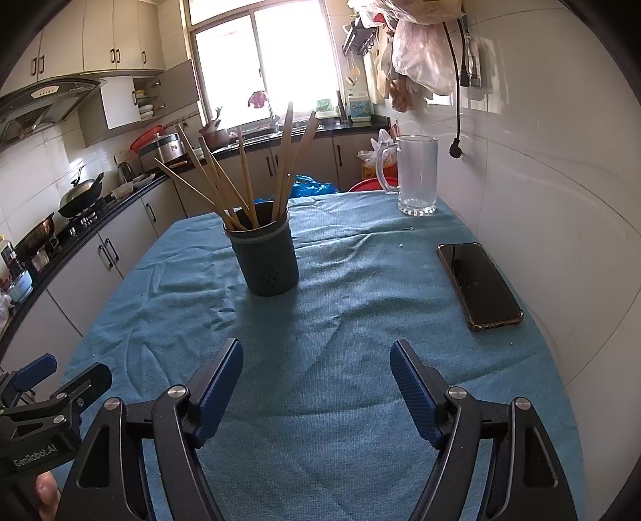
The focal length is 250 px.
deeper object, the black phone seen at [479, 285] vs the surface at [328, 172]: The surface at [328, 172].
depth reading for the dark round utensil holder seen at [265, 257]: 28 centimeters.
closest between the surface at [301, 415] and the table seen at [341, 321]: The surface at [301, 415].
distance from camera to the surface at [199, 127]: 160 centimeters.
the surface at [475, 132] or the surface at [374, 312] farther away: The surface at [475, 132].
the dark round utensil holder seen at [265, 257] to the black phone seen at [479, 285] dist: 27 centimeters.
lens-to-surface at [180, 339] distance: 28 centimeters.
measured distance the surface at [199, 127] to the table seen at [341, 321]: 211 centimeters.
